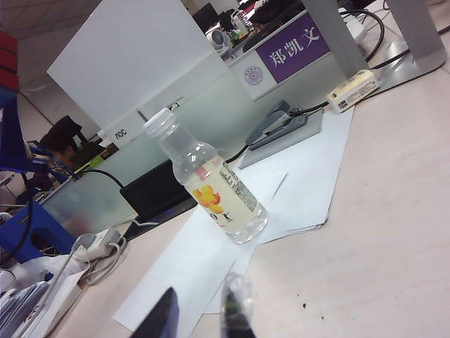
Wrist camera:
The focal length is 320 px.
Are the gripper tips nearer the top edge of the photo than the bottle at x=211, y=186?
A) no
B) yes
A

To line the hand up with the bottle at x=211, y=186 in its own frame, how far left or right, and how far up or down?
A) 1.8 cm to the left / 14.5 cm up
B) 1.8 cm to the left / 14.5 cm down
B

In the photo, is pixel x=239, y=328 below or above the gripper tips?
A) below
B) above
A

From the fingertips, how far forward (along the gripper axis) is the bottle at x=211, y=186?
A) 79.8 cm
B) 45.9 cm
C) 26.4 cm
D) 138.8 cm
C

